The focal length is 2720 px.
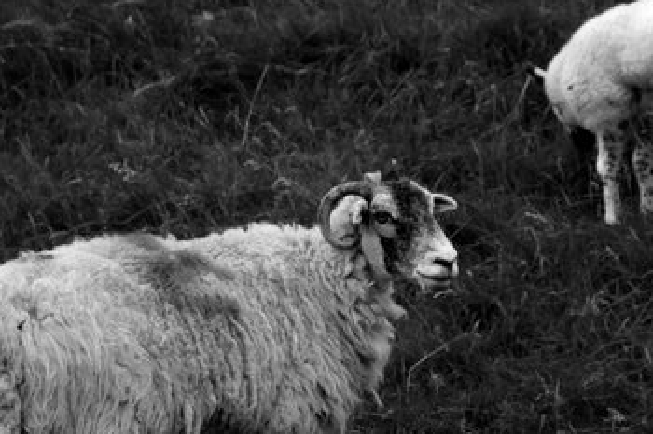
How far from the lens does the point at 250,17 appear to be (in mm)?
22845

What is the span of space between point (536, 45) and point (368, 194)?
28.2 ft

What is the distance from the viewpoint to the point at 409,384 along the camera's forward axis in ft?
48.4

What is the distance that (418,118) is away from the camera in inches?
791

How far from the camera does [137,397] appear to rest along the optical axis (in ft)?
36.0

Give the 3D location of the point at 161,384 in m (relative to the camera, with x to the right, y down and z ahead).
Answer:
(-0.68, 0.69, 11.17)

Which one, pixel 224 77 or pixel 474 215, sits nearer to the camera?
pixel 474 215

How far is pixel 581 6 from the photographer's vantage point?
21.8 metres

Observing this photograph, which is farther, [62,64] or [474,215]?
[62,64]

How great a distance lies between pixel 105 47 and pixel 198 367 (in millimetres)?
11224

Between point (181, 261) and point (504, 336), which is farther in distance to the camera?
point (504, 336)

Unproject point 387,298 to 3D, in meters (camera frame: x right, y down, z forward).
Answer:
(0.29, 0.39, 13.08)

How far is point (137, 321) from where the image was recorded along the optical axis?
11.2 m

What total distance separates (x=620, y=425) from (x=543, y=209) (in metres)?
4.79

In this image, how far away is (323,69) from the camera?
2138cm

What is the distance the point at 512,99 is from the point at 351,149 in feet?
5.58

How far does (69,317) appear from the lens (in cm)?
1076

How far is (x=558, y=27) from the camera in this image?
21434 millimetres

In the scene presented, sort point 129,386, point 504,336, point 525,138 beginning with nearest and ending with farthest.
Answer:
1. point 129,386
2. point 504,336
3. point 525,138

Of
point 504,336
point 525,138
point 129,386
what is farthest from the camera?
point 525,138

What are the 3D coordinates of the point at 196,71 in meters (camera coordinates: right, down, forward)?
(-1.02, -1.14, 21.44)

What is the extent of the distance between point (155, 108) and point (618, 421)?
311 inches

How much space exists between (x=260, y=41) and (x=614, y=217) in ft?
16.4
